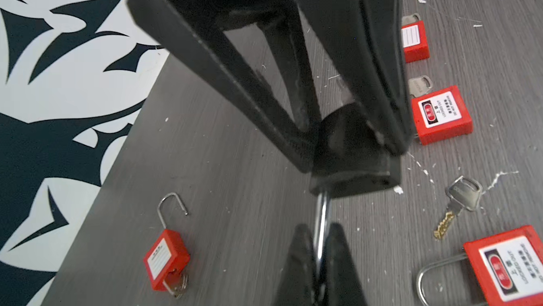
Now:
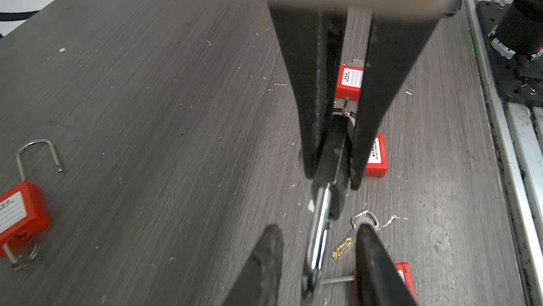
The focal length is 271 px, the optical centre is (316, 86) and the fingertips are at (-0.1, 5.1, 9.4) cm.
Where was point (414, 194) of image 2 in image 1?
[519, 140]
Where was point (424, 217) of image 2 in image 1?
[542, 163]
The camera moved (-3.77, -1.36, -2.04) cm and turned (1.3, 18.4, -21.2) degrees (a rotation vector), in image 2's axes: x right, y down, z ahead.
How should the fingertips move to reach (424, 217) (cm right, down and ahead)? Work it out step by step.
Same point in image 1: (542, 163)
Lens distortion: small
With the camera's turn undone = (542, 163) rotated by (-1.3, -18.4, 21.2) degrees = (390, 207)
Parallax in x = 390 - 424 = -34 px
Pixels from centre = 390 - 316 = 74 px
Depth = (focal length * move right - pixels from centre * move ahead) / parallax = (271 * (-3.77) - 74 * (-2.04)) / (-34) = (-1021.67 - (-150.96)) / (-34) = -870.71 / (-34) = 25.6 cm
Right of the camera ~ 10.3 cm
Down from the camera ~ 11.6 cm
Offset = (right, down, depth) - fingertips = (10.3, 11.6, 25.6) - (-0.1, 5.1, 9.4) = (10.4, 6.5, 16.2) cm
Would the fingertips close on that exact spot? no
